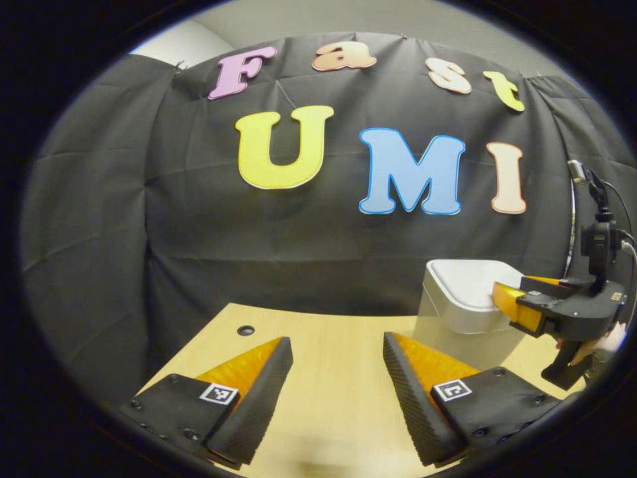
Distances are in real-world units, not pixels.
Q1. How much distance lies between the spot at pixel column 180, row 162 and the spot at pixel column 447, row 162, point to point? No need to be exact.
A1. Roughly 40 inches.

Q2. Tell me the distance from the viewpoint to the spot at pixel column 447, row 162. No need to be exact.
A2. It's roughly 23 inches from the lens.

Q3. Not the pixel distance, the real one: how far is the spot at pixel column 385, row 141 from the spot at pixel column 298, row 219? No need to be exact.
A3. Roughly 16 inches in a straight line.

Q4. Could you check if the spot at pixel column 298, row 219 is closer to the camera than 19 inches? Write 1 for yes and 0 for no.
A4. 0

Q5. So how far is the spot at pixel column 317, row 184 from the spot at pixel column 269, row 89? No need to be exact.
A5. Estimated: 19 inches.

